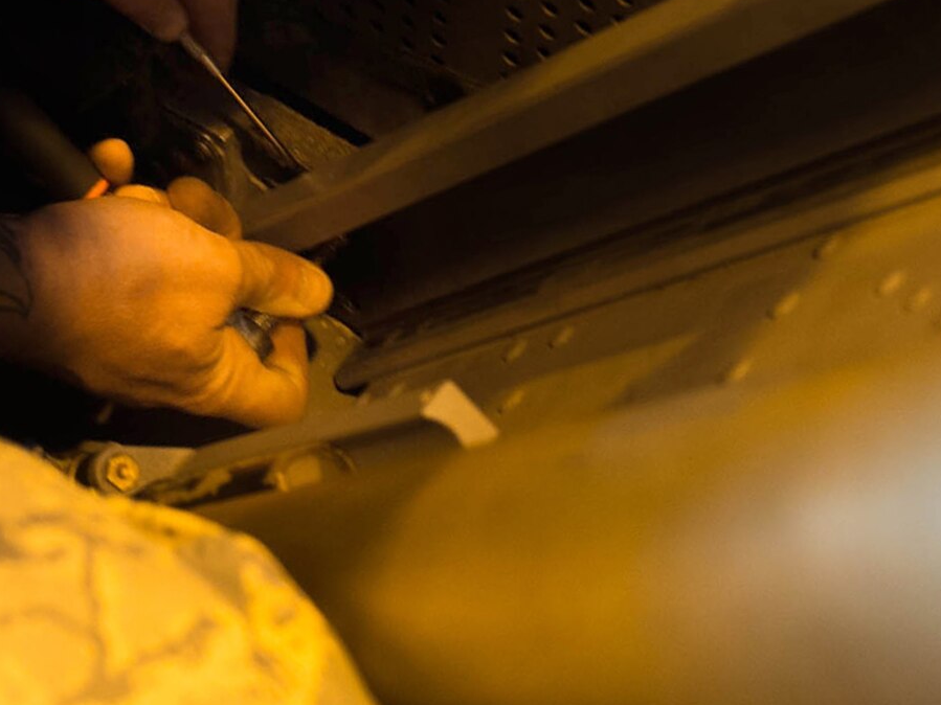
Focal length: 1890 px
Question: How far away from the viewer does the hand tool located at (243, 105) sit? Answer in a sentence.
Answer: I'd estimate 775 mm.

